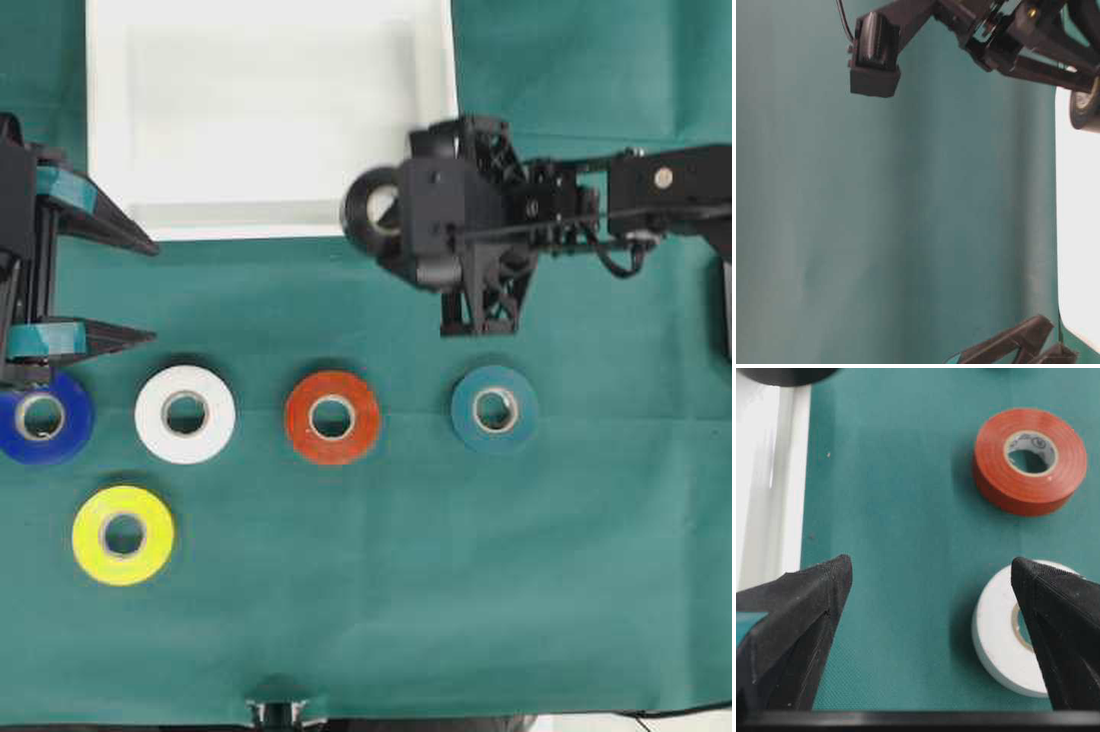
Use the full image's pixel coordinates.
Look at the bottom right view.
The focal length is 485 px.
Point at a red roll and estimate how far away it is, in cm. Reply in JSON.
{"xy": [989, 466], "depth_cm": 31.1}
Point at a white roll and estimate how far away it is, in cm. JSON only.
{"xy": [991, 634], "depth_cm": 26.4}
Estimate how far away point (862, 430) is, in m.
0.34
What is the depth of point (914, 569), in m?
0.30
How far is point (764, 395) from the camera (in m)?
0.34
